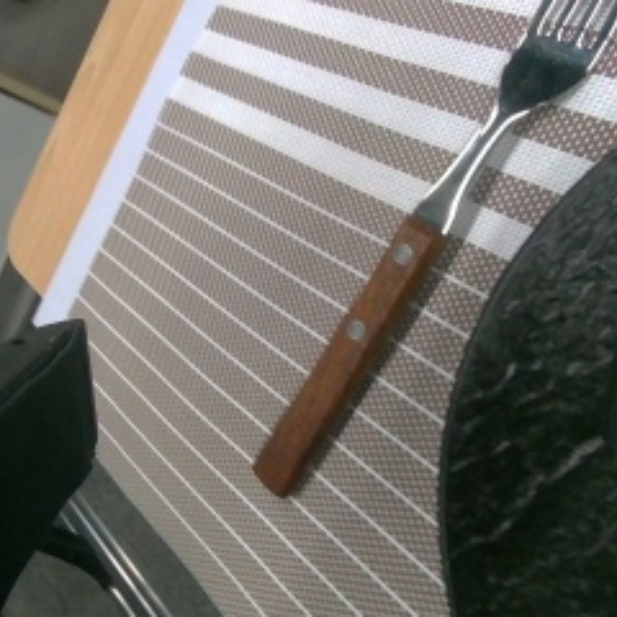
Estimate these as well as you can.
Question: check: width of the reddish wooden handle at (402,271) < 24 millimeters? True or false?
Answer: True.

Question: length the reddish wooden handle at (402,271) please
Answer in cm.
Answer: Around 9.8 centimeters long.

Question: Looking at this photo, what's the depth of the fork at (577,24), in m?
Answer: Its depth is about 0.159 meters.

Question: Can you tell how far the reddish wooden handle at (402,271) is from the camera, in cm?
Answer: Depth: 16.3 centimeters.

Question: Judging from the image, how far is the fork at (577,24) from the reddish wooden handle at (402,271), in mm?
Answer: I get 87 millimeters.

